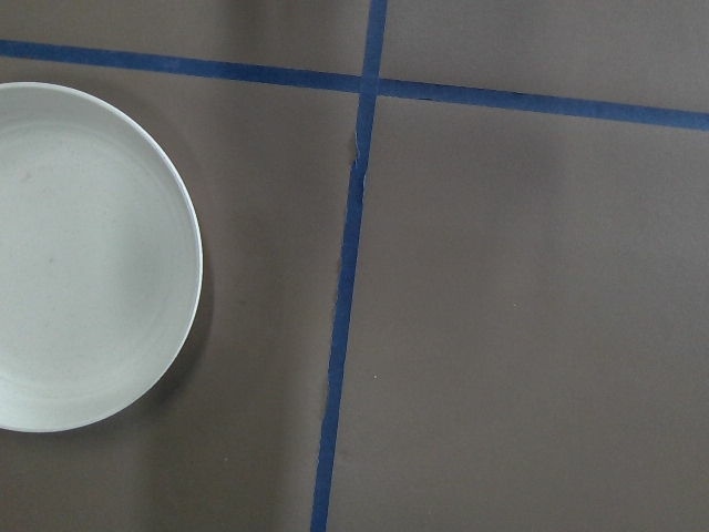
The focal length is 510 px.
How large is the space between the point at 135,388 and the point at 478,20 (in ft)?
0.995

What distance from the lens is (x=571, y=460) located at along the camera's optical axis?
32.2 cm

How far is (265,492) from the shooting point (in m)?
0.329

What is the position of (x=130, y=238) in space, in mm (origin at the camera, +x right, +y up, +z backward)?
(-139, 16, -316)

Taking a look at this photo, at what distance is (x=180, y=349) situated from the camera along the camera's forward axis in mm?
308

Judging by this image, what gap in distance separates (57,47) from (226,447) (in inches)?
10.68

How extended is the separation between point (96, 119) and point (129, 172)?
3.5 cm

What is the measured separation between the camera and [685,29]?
303 millimetres

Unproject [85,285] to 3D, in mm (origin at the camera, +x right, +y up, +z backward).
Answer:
(-169, -13, -320)

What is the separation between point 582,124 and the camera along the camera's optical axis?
0.308 metres

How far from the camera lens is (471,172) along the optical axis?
1.022ft

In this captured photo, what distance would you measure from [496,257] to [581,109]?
0.102m

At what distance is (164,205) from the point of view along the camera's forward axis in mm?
311

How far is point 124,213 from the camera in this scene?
31.5cm

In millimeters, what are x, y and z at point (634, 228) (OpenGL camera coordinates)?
(169, 22, -311)

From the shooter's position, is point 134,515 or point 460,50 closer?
point 460,50

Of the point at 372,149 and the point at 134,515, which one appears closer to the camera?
the point at 372,149

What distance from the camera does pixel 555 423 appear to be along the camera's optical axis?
1.053 feet

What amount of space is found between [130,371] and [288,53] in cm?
21.7

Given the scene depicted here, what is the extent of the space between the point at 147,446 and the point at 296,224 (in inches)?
6.79
